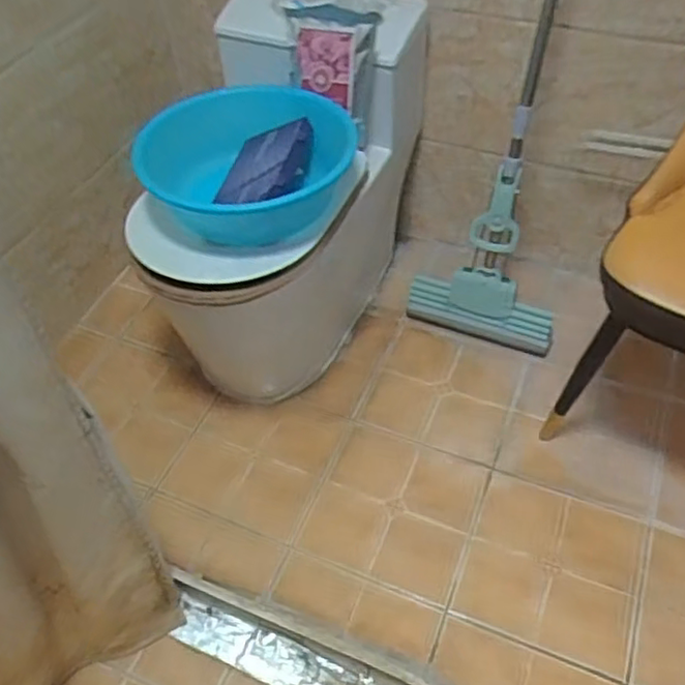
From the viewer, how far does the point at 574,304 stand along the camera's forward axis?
1.63 meters

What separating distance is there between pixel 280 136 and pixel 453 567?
2.696ft

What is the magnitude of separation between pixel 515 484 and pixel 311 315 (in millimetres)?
620

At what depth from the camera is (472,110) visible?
135.9 cm

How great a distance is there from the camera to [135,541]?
1.01 metres

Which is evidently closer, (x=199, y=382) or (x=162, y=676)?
(x=162, y=676)

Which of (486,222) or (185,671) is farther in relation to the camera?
(486,222)

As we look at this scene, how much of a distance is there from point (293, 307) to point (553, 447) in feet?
2.17

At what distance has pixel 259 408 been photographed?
55.31 inches

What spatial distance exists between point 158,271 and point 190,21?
69.8cm

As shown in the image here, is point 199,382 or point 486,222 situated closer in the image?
point 486,222

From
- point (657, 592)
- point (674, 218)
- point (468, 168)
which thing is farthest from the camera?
point (468, 168)

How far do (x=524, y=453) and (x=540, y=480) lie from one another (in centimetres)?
6.4

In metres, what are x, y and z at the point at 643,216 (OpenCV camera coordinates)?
(0.485, -0.203, 1.072)

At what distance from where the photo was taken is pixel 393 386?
1436 mm

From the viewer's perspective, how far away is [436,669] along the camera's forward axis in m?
1.09

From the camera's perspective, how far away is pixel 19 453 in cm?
72.4

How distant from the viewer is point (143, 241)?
3.683 ft

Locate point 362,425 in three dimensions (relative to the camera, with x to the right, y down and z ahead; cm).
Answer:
(4.2, 17.4, 139.0)

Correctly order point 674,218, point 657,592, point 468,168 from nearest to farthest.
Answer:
point 674,218 < point 657,592 < point 468,168

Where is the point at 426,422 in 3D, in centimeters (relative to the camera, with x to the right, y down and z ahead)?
(17.7, 16.9, 139.9)

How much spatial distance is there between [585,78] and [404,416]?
2.432 feet

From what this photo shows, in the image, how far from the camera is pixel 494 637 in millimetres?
1118
